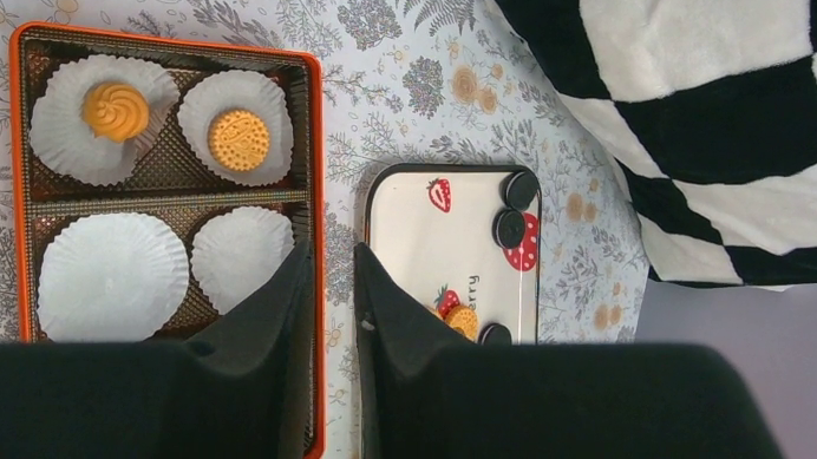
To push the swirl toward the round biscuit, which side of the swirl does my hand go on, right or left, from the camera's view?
left

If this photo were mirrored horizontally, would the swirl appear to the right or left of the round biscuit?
right

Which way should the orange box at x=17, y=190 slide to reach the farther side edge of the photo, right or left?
right

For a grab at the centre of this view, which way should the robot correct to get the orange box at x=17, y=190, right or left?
left

